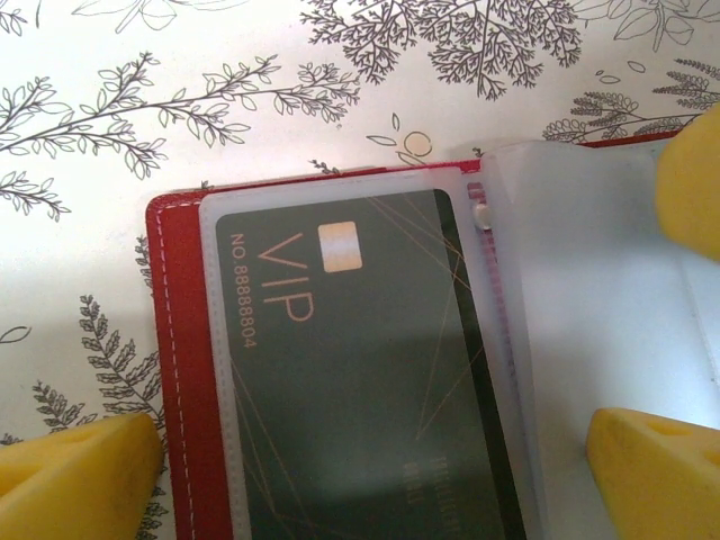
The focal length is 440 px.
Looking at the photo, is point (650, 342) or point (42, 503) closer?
point (42, 503)

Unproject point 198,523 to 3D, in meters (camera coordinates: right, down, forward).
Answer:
(-0.034, 0.052, 0.089)

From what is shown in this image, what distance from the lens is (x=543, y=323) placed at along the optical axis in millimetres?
98

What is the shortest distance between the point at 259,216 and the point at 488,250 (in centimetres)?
5.4

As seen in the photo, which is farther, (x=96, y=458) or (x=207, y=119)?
(x=207, y=119)

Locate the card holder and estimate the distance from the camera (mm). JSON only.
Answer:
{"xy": [180, 371], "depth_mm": 94}

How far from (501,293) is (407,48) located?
2.88 inches

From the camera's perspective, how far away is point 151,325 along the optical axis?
0.101 m

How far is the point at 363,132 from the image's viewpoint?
116 millimetres

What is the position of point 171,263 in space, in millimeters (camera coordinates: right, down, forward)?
(-43, -2, 98)

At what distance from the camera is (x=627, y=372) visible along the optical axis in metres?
0.099

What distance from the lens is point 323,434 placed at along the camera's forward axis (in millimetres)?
90

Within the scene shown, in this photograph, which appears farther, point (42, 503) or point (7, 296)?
point (7, 296)

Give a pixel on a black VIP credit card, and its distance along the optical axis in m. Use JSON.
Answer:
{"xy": [349, 371], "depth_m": 0.093}

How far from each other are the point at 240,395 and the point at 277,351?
0.039 feet

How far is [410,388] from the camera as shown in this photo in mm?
93

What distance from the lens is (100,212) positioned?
0.345ft

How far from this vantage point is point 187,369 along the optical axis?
0.307ft

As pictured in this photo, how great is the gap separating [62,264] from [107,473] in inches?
2.01
